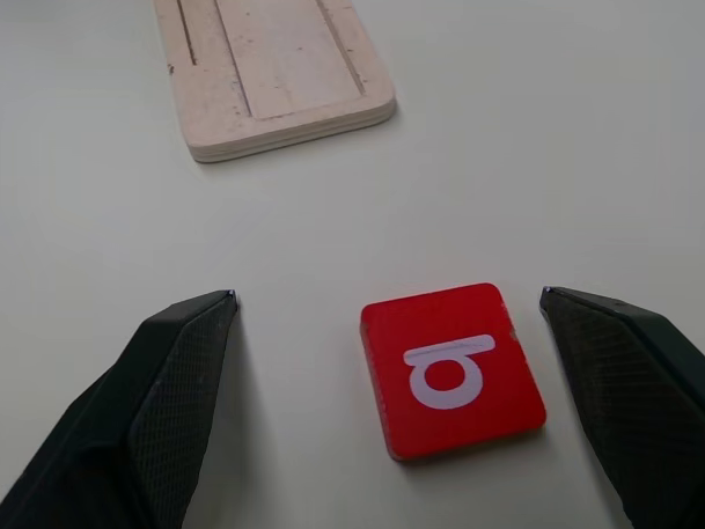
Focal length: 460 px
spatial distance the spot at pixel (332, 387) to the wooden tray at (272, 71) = 90 mm.
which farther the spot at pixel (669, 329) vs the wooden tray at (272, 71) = The wooden tray at (272, 71).
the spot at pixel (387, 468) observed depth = 89 mm.
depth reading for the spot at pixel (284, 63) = 132 mm.
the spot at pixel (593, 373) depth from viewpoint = 81 mm.
